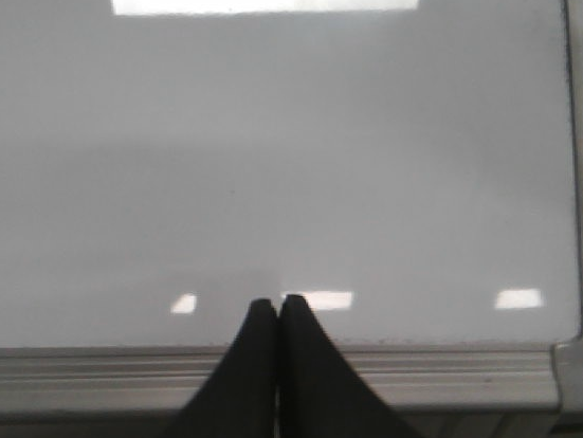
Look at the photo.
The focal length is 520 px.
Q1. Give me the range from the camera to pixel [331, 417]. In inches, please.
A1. 2.8 inches.

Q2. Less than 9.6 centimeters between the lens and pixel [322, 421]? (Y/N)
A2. Y.

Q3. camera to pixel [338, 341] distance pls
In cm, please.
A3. 20.8 centimeters.

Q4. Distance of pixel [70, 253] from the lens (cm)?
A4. 20.0 centimeters.

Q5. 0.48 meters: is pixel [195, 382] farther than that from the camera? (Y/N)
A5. N.

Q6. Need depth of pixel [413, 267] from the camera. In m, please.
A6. 0.213 meters.

